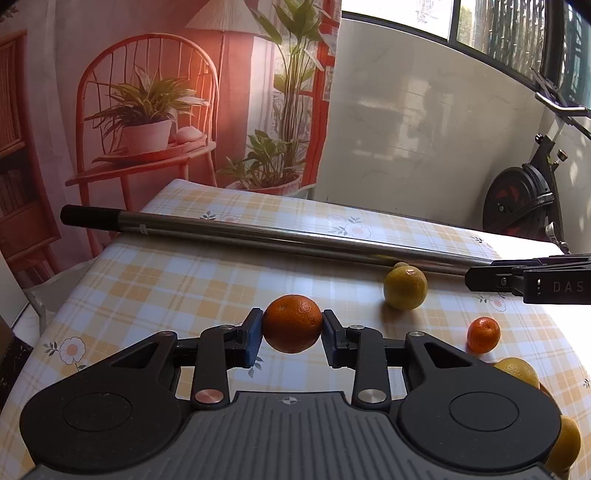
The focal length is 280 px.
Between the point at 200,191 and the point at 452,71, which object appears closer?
the point at 200,191

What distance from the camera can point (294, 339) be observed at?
13.4cm

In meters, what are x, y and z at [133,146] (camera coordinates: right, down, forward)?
(-0.416, -0.272, 0.610)

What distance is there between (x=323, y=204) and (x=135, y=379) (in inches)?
16.30

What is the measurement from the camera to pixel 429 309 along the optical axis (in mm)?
274

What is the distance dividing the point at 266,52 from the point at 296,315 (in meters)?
0.860

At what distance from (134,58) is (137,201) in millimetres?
405

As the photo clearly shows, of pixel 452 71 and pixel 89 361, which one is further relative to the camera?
pixel 452 71

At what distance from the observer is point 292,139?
3.194ft

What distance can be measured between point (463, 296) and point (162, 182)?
76.9 cm

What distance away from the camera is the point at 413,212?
1.461m

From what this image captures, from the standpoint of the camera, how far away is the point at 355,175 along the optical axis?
4.485ft

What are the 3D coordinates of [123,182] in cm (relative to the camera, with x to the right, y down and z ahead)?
(-45.8, -18.4, 64.5)

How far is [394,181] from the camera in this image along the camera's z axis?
1.370 metres

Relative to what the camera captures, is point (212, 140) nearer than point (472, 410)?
No

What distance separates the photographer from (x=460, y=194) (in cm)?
134.6

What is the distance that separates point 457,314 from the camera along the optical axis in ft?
0.889

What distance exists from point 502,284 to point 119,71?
0.791 metres

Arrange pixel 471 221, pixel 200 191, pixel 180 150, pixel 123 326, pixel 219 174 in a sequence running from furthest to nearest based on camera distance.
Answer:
pixel 471 221 → pixel 219 174 → pixel 180 150 → pixel 200 191 → pixel 123 326

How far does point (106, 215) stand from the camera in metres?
0.315

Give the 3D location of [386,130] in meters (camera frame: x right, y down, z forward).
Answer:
(0.470, -0.583, 1.212)

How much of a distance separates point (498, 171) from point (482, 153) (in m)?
0.164

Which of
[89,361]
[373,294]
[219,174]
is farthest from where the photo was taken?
[219,174]
